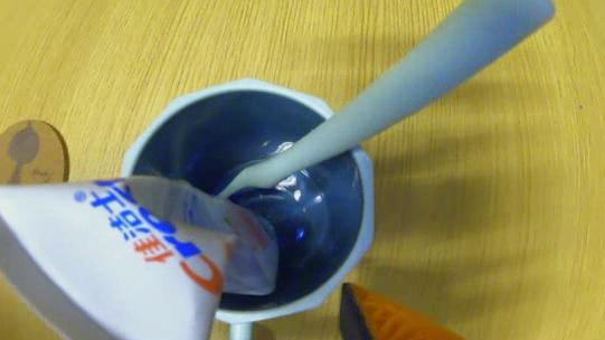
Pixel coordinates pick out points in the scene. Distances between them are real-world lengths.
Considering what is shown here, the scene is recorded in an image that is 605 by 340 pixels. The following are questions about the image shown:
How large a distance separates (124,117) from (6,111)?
103 millimetres

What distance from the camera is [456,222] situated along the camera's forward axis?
0.580 feet

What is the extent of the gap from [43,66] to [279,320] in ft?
0.777

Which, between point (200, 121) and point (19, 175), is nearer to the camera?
point (200, 121)

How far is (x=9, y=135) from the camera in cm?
17.5

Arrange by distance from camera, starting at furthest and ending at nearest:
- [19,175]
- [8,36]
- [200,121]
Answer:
[8,36], [19,175], [200,121]

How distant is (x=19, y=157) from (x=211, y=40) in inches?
5.92

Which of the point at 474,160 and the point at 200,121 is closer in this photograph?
the point at 200,121

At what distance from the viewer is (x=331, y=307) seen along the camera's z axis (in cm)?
16.6

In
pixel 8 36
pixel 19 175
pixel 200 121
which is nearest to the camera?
pixel 200 121

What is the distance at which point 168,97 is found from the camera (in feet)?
0.616

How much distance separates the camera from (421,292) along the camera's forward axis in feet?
0.554

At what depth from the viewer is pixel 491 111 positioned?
19.1 centimetres

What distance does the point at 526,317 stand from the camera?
16.5 centimetres

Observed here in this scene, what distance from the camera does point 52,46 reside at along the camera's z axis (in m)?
0.192

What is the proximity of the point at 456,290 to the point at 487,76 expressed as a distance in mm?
144

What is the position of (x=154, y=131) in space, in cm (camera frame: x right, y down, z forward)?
(-4.0, -1.1, 8.9)

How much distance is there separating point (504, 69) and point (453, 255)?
13.6 centimetres

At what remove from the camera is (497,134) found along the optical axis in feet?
0.616

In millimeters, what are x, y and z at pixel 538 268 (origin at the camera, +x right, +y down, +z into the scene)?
(142, 69, 171)

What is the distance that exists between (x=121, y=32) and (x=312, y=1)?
0.422 feet

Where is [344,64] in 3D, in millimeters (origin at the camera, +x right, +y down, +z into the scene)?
(25, -68, 196)
